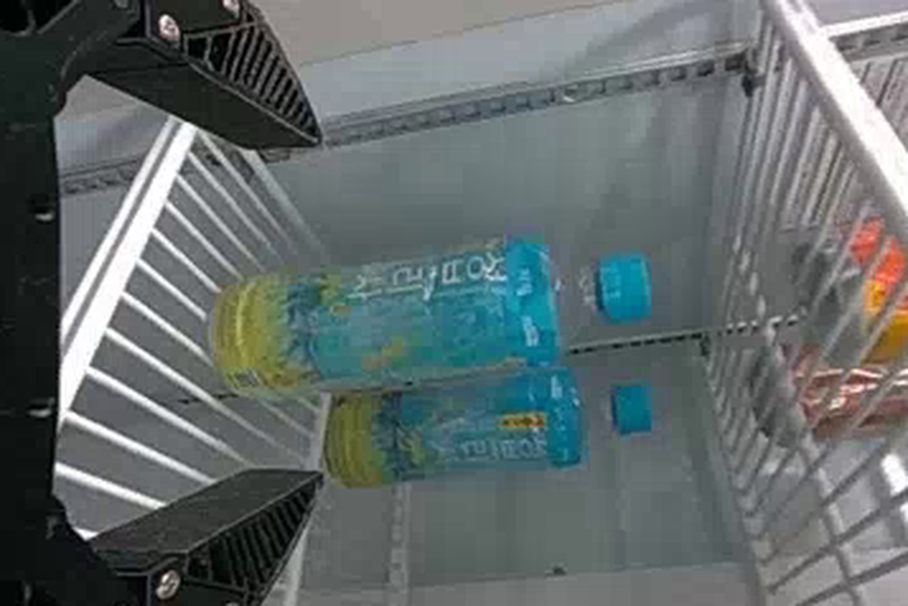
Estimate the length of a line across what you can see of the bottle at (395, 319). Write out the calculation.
Real size ≈ 20.3 cm
Endpoints: (211, 345), (647, 285)
Apparent size = sqrt((647 - 211)^2 + (345 - 285)^2) = 440 px
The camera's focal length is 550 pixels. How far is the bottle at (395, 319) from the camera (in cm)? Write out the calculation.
Distance from the camera = focal length * real size / apparent size = 550 * 20.3 / 440 = 25.4 cm
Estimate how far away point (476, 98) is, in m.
0.299
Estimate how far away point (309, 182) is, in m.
0.339
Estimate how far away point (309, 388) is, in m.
0.263
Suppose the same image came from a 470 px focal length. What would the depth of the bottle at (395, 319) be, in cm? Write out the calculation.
Distance from the camera = focal length * real size / apparent size = 470 * 20.3 / 440 = 21.7 cm
